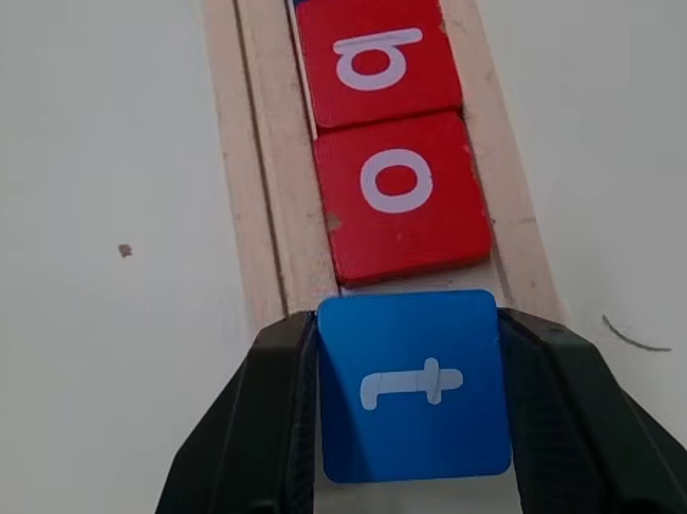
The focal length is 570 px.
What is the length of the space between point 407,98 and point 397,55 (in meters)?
0.010

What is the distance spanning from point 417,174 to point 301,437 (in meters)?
0.063

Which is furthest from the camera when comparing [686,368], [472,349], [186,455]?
[686,368]

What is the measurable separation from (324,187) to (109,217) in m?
0.058

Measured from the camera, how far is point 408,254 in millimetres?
112

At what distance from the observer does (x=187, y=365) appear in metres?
0.131

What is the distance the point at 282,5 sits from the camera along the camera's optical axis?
14.0 centimetres

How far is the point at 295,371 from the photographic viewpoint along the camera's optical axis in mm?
75

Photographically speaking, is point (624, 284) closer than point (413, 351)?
No

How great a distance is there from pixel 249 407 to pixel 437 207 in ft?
0.199

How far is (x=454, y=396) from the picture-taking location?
9.2 centimetres

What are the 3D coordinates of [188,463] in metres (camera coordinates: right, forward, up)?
(-0.018, 0.064, -0.024)

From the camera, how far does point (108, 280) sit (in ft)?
0.447

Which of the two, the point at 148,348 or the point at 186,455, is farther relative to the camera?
the point at 148,348

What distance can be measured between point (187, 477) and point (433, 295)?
0.165 feet

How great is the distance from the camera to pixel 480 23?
0.141 metres

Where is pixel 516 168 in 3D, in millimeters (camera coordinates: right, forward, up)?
(40, 131, 20)

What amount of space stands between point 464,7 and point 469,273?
0.229ft

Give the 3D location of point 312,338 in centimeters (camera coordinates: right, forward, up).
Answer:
(-0.5, 9.1, -1.3)

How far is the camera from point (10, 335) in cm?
13.5

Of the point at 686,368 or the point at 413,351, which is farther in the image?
the point at 686,368

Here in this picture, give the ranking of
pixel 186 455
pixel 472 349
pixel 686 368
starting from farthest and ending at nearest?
pixel 686 368 > pixel 472 349 > pixel 186 455

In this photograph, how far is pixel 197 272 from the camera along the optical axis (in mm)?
134
